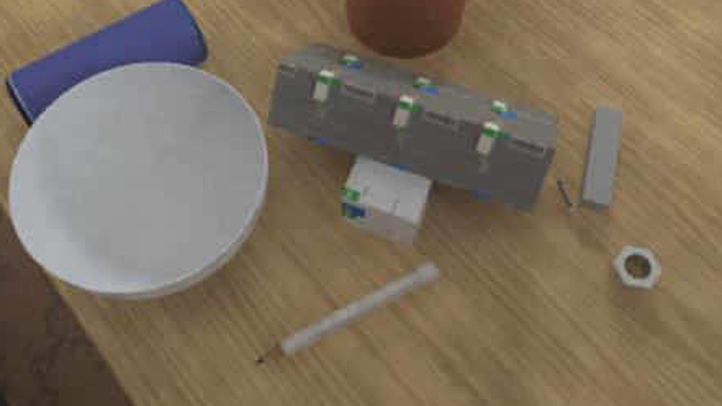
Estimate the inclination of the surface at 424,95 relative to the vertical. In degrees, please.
about 49 deg

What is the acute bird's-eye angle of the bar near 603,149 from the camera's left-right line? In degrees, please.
about 74 deg

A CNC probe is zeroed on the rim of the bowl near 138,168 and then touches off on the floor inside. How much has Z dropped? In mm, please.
about 62 mm

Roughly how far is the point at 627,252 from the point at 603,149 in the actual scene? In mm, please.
about 74 mm

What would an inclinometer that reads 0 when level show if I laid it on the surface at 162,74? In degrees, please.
about 84 deg

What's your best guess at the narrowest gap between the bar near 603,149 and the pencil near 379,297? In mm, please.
about 108 mm

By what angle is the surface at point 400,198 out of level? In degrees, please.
about 0 deg

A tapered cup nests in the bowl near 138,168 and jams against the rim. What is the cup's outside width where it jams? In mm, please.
about 152 mm

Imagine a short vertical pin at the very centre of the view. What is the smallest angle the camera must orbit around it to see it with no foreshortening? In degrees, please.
about 66 deg

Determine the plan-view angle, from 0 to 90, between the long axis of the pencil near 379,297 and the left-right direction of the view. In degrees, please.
about 29 deg

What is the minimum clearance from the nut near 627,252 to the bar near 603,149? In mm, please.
about 28 mm

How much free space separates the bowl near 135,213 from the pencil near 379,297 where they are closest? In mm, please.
about 59 mm

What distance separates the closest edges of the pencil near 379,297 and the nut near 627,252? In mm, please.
about 109 mm

